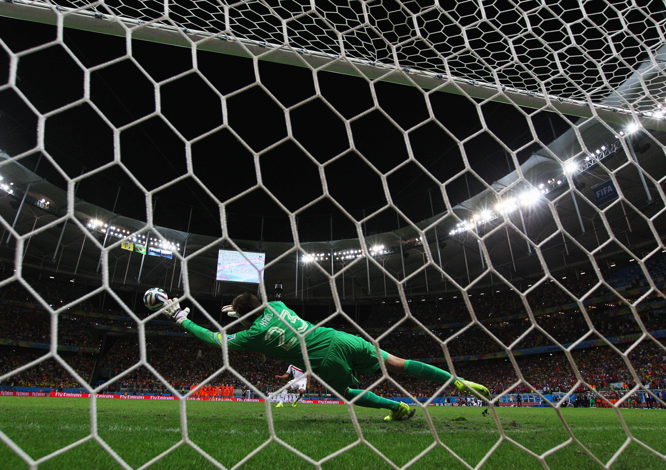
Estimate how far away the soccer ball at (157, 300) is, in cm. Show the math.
Edge pixels: (143, 299), (167, 299)
Physical span ≈ 15.1 cm
Span in pixels = 167 - 143 = 24 px
Focal length ≈ 360 px
Distance from the camera = focal length · physical span / span in pixels = 360 · 15.1 / 24 = 226.5 cm
